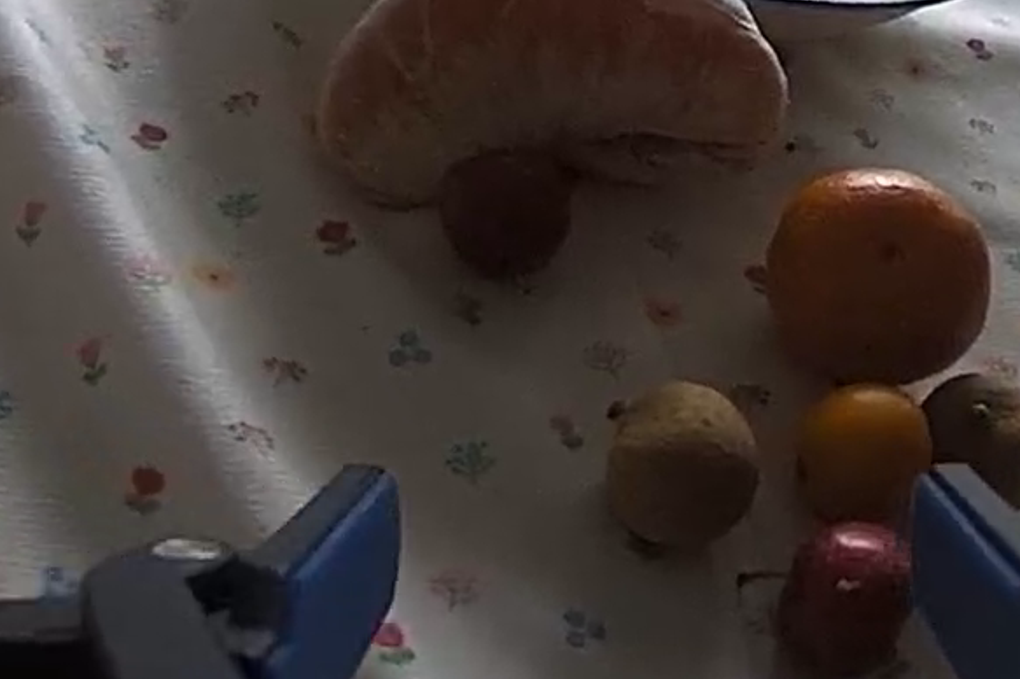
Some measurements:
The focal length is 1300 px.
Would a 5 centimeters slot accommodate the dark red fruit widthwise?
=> yes
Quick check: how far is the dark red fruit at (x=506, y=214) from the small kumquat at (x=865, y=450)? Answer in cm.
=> 8
